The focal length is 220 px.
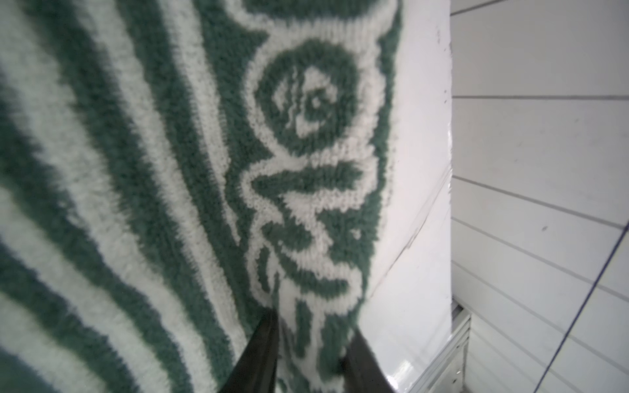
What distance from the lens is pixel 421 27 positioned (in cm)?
12.8

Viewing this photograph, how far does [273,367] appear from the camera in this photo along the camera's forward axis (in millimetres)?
76

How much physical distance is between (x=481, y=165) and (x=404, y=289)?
0.424 ft

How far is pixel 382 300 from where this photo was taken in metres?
0.191

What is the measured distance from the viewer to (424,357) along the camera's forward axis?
282 mm

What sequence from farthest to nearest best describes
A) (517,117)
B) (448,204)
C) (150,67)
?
(448,204), (517,117), (150,67)

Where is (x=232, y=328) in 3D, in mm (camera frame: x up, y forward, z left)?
(-59, 106, 36)

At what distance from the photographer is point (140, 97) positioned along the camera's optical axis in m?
0.062

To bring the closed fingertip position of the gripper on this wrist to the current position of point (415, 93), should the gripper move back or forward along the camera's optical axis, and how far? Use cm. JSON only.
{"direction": "forward", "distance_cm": 4.6}

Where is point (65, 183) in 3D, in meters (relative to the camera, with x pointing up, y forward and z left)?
(0.003, 0.060, 0.065)

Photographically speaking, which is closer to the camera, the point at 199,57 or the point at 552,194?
the point at 199,57

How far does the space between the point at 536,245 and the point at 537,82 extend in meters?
0.140

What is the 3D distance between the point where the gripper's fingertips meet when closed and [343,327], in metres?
0.032

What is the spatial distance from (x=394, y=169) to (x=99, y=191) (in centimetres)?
15.0

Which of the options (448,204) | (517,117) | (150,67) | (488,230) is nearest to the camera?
(150,67)

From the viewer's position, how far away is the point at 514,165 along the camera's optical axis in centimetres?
18.4

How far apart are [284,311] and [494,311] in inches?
13.84

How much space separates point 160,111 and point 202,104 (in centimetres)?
1.2

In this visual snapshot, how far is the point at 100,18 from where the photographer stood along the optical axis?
2.10 inches

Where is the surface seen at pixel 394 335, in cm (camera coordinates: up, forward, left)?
(-13.2, 22.3, -9.0)

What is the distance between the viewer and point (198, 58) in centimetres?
6.3

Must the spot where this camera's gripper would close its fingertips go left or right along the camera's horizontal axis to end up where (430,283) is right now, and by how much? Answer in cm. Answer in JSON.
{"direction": "right", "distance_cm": 13.0}

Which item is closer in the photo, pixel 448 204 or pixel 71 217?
pixel 71 217

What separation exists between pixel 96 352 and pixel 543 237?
313 millimetres

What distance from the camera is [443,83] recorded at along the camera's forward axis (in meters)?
0.151

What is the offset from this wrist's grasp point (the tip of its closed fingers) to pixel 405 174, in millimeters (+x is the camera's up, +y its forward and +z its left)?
(65, 64, -71)

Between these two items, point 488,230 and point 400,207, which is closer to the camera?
point 400,207
